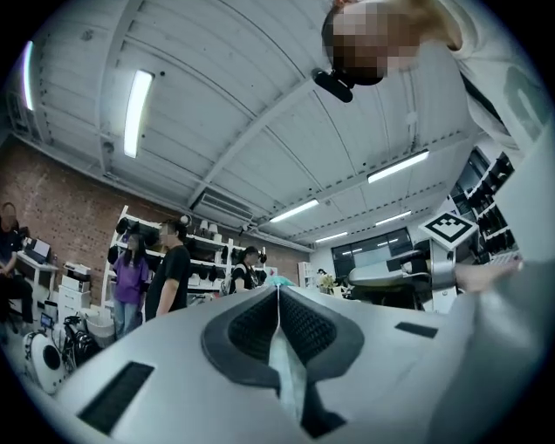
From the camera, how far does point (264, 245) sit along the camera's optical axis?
4.338 meters

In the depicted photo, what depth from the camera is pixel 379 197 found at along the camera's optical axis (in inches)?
121.45

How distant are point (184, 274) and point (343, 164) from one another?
8.852ft

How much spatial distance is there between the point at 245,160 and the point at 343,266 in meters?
5.473

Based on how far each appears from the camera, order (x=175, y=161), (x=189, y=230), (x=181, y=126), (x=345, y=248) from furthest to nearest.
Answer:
(x=345, y=248) → (x=189, y=230) → (x=175, y=161) → (x=181, y=126)

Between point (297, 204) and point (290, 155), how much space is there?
4.499 ft

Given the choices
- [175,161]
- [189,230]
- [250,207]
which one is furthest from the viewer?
[250,207]

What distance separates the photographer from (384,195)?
9.847 feet

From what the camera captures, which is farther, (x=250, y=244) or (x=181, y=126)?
(x=250, y=244)

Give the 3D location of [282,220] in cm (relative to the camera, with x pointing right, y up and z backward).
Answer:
(14.8, 5.4, -407.5)

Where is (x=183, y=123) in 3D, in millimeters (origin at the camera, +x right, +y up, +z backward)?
(-1243, 1316, -1299)

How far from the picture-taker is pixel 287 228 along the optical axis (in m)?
4.657

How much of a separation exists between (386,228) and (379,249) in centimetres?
90.3

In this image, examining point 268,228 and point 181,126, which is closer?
point 181,126

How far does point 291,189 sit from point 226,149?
1.511 meters

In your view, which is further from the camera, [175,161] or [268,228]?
[268,228]

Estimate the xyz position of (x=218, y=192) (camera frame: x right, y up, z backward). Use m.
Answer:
(-1.204, 0.610, -2.547)

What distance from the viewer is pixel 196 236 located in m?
2.139

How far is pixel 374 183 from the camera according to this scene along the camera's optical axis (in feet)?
8.444

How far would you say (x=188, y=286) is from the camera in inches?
68.38

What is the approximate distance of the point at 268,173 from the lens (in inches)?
91.31

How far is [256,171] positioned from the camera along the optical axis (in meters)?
2.262

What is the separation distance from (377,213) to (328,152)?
3016 mm
